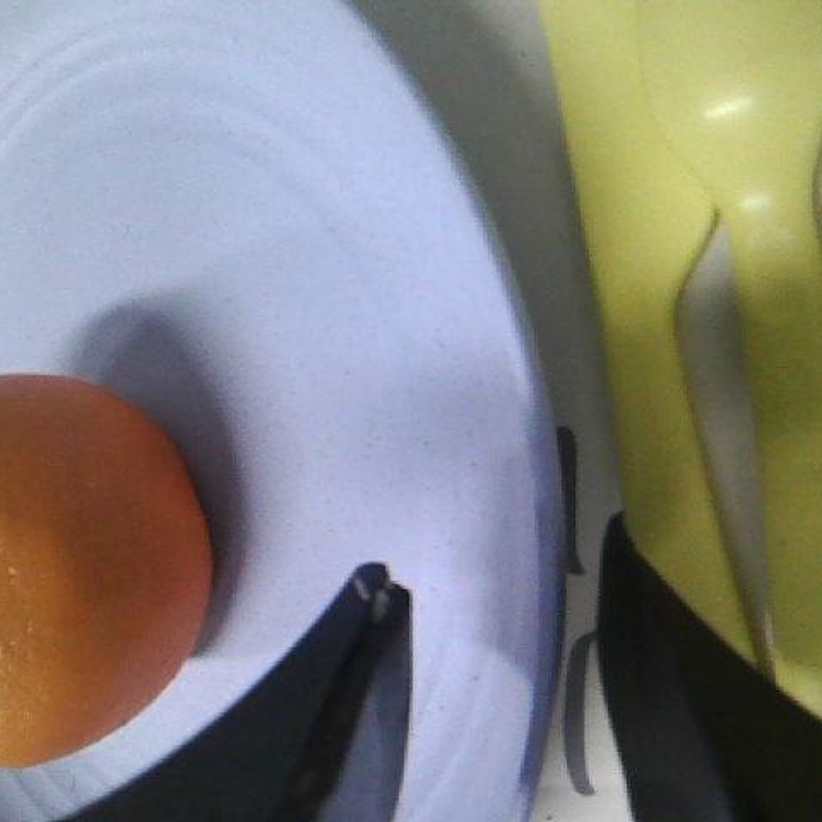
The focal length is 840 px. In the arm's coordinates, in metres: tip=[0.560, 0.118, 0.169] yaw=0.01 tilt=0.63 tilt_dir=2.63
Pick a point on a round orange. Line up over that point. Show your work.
Round orange: at (74, 540)
Spot straight below the gripper: (572, 584)
Gap right in the image: about -0.072 m
Gap up in the image: about 0.008 m
Image right, in the arm's axes = (cos(yaw), sin(yaw)) = (cos(0.01), sin(0.01)) = (1.000, 0.010)
Image up, in the arm's axes = (-sin(yaw), cos(yaw)) = (-0.010, 1.000)
Move = gap right * image right + gap up * image up = -0.072 * (1.000, 0.010) + 0.008 * (-0.010, 1.000) = (-0.072, 0.007) m
Target = tip + move = (0.560, 0.118) + (-0.072, 0.007) = (0.488, 0.125) m
Length of the move = sqrt((-0.072)^2 + 0.007^2) = 0.072 m
Lined up to begin with (within 0.02 m)? 0.072 >= 0.02, so no
